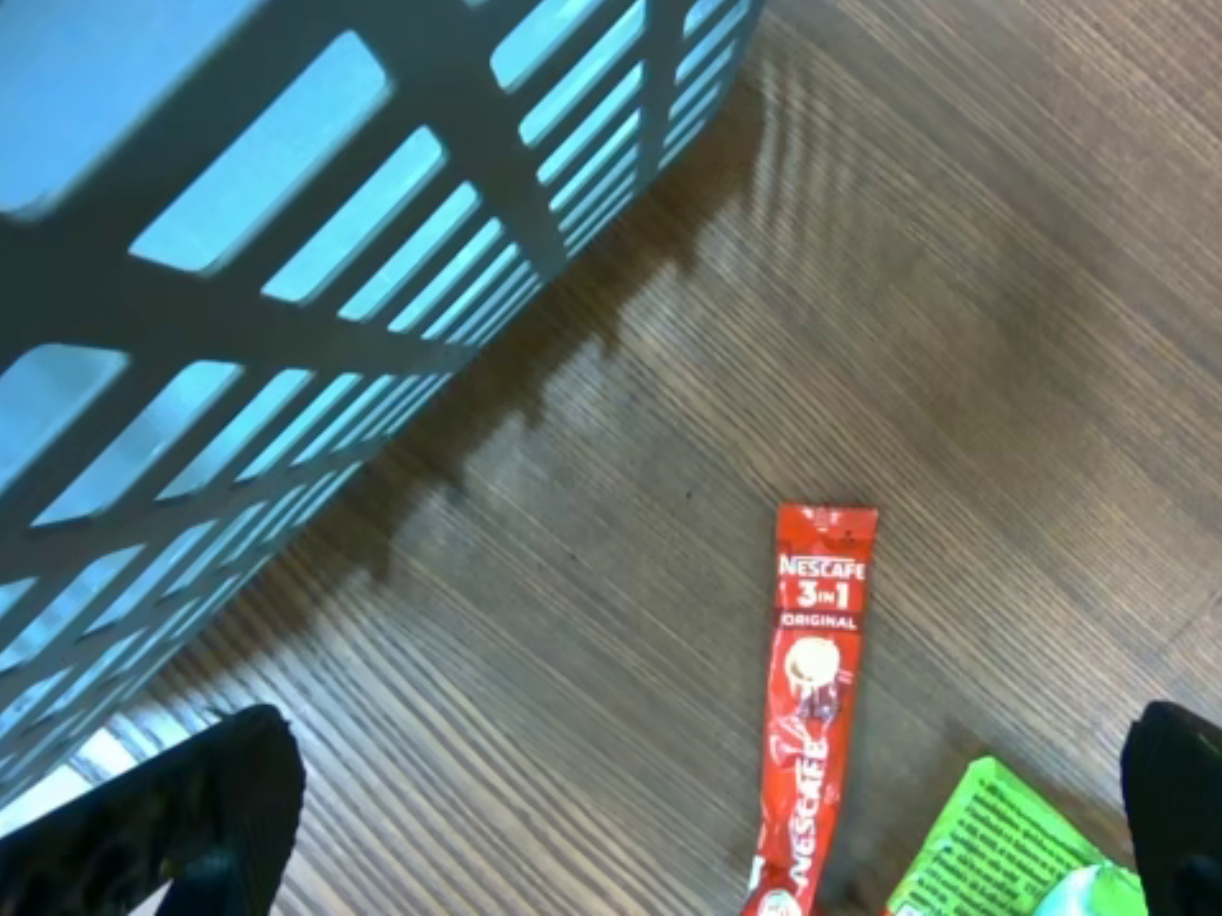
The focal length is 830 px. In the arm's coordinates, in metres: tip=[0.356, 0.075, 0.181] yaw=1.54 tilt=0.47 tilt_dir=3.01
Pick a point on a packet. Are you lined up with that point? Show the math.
Packet: pixel (825, 534)
Spot straight below the gripper: (687, 559)
Error right in the image ≈ 0.047 m
Error up in the image ≈ 0.009 m
Image right, in the arm's axes = (cos(yaw), sin(yaw)) = (cos(1.54), sin(1.54)) = (0.031, 1.000)
Image up, in the arm's axes = (-sin(yaw), cos(yaw)) = (-1.000, 0.031)
Move = error right × image right + error up × image up = 0.047 × (0.031, 1.000) + 0.009 × (-1.000, 0.031) = (-0.008, 0.047) m
Target = tip + move = (0.356, 0.075) + (-0.008, 0.047) = (0.348, 0.122) m
Length of the move = √((-0.008)² + 0.047²) = 0.048 m
Lined up (within 0.02 m)? 0.048 ≥ 0.02, so no
